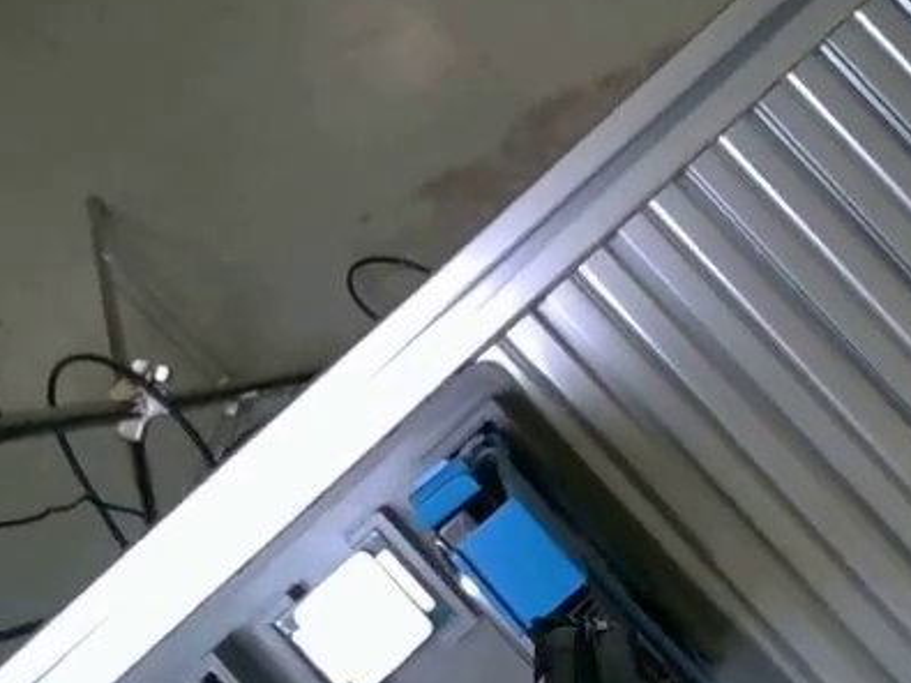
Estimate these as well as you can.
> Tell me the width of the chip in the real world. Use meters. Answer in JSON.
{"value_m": 0.049}
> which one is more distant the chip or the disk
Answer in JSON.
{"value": "chip"}
